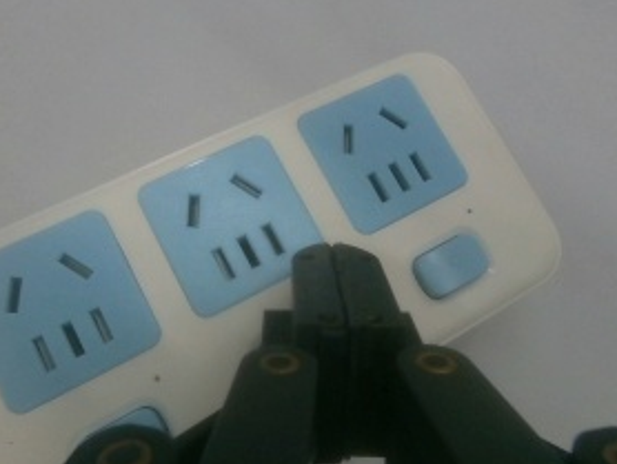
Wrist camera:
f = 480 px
**Question:** Which way must the camera pan, left or right, for the power strip to arrive at the middle of the frame?
**Answer:** left

**Question:** A crop window starts centred on the image; to move it farther from the power strip, should it slide right or left?
**Answer:** right

